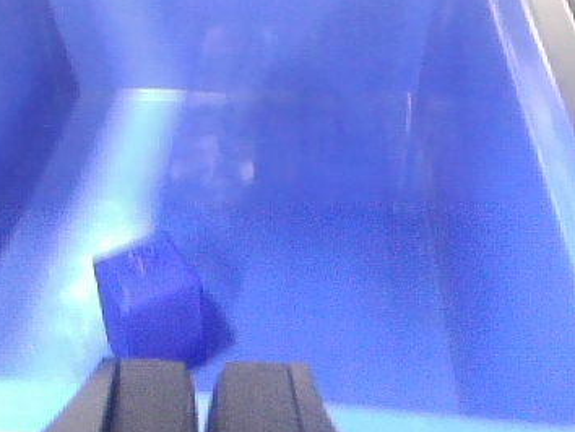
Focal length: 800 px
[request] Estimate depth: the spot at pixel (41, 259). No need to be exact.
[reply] The camera is 20 inches from the spot at pixel (41, 259).
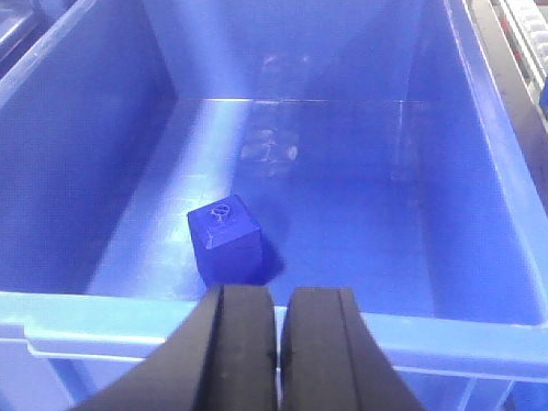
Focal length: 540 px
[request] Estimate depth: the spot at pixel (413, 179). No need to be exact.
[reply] The camera is 21 inches from the spot at pixel (413, 179).
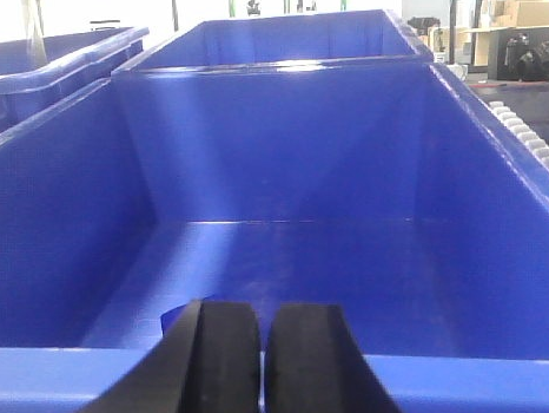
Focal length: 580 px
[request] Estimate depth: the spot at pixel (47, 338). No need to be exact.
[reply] The camera is 17 inches from the spot at pixel (47, 338).
